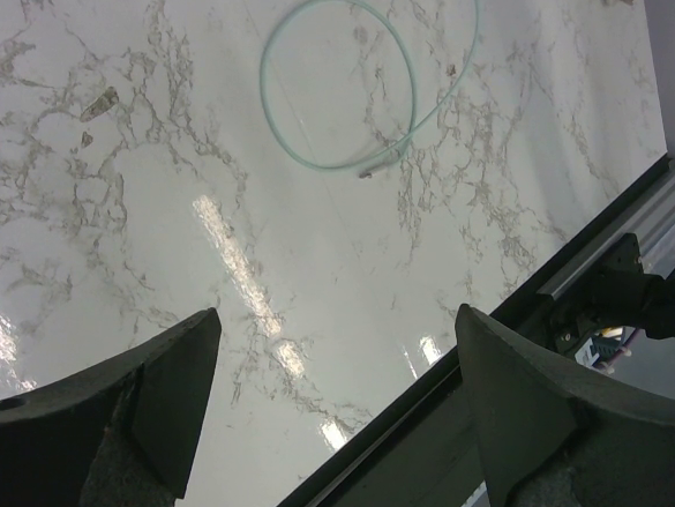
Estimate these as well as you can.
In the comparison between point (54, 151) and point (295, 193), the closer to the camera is point (54, 151).
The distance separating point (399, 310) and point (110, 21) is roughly 28.6 cm.
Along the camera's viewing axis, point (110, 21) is 25.8 cm out.
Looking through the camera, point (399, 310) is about 38.5 cm away.
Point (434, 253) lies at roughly 40.1 cm from the camera.
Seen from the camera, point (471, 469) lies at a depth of 44.0 cm.
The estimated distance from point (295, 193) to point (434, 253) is 14.4 cm.
